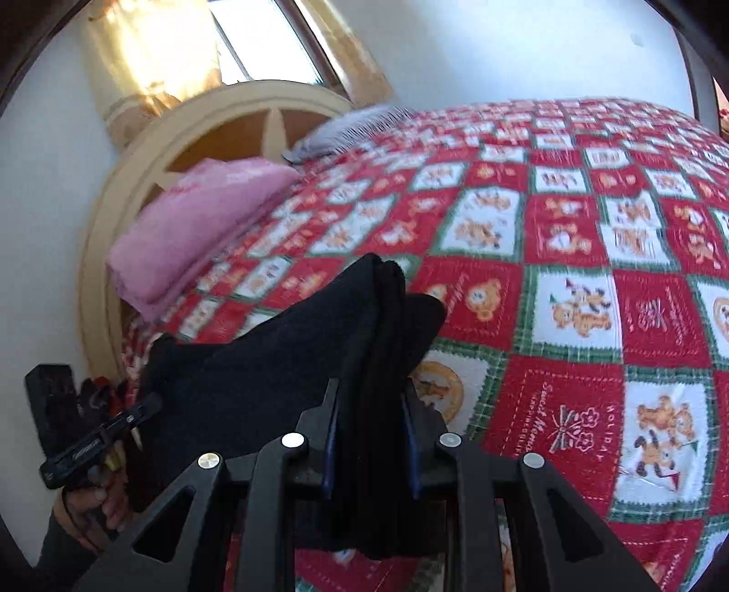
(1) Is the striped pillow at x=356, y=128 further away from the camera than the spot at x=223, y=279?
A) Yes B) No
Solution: A
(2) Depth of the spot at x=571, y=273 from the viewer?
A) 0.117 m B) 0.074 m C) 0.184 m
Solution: C
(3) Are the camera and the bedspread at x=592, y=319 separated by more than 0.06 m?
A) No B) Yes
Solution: B
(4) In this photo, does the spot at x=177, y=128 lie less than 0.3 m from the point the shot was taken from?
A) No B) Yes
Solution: A
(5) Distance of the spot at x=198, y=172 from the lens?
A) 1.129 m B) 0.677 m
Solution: B
